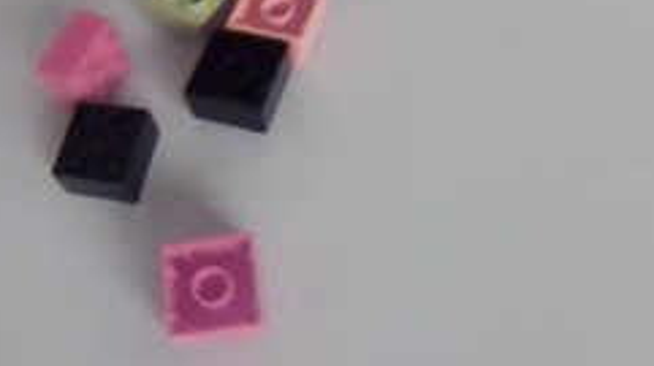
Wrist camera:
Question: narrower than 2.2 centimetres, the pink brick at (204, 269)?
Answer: nope

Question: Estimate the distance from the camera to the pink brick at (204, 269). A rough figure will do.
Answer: about 20 centimetres

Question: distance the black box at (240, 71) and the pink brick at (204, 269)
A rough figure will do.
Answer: about 8 centimetres

